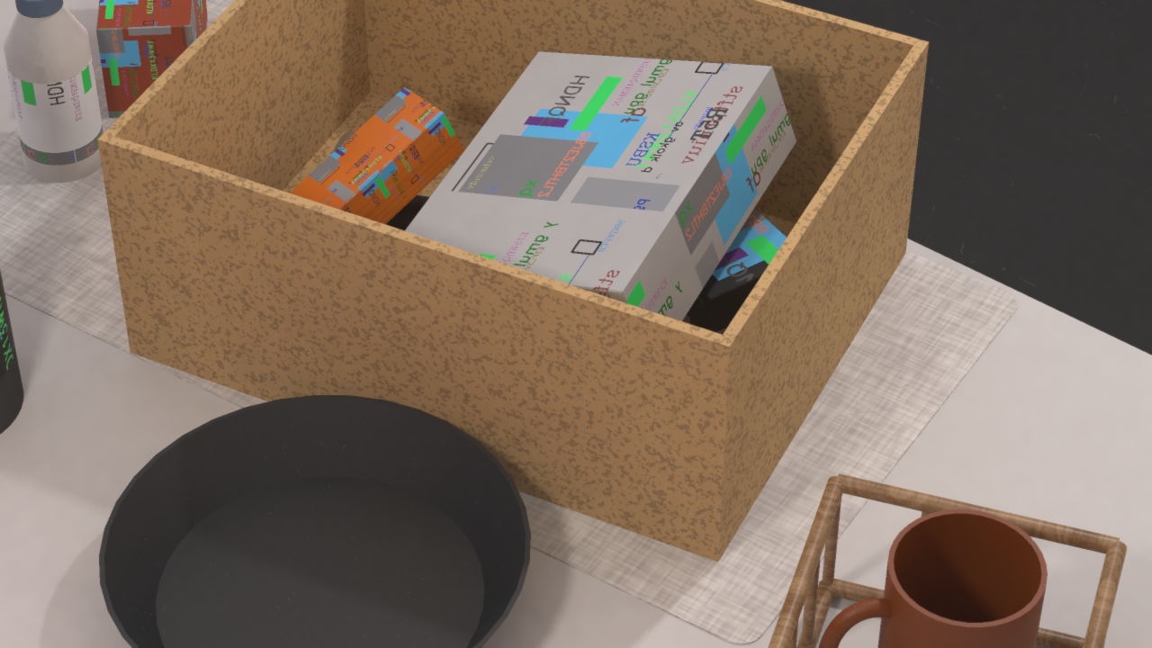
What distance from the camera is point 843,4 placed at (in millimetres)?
3361

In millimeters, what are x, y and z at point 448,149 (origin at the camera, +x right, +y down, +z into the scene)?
(-81, -110, 1713)

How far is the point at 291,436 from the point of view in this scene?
1.596 metres

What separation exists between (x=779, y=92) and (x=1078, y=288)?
1.407 meters

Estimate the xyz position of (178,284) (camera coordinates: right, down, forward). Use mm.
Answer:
(-238, -23, 1622)

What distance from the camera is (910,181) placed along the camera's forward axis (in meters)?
1.705

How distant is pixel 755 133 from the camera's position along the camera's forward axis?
1.617 m

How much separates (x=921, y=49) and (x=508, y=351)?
1.064 feet

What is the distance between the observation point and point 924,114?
319.9 cm

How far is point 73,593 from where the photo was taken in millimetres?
1541

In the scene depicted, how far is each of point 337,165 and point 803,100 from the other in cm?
29.5

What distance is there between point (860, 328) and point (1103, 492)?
0.194 metres

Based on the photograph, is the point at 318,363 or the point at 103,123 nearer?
the point at 318,363

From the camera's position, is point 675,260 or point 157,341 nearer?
point 675,260

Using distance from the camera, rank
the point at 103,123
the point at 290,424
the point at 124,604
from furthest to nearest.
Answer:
the point at 103,123, the point at 290,424, the point at 124,604

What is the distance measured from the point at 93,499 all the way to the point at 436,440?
20.6cm

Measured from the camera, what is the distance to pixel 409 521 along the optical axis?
5.173 ft

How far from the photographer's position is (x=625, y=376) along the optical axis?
1.493 m

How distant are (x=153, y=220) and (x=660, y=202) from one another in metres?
0.300

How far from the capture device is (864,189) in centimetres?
160.5

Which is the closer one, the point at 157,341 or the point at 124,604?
the point at 124,604

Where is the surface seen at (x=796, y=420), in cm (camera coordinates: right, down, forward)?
(13.3, 5.8, 162.5)

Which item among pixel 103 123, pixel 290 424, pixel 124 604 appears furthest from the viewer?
pixel 103 123
